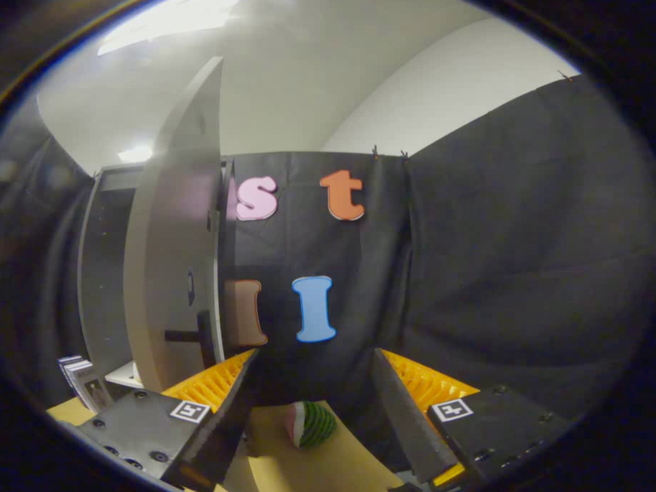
depth reading for point x=258, y=94 (meters): 1.37
point x=351, y=97 depth (meters): 1.49
point x=287, y=121 or point x=356, y=258 nearer camera: point x=356, y=258
point x=287, y=121–point x=227, y=116 distance (meters): 0.52
measured depth of point x=227, y=116 (meters): 1.55
which farther point x=297, y=123 or point x=465, y=241: point x=297, y=123
measured distance point x=258, y=94 to point x=356, y=258 (meters): 1.59
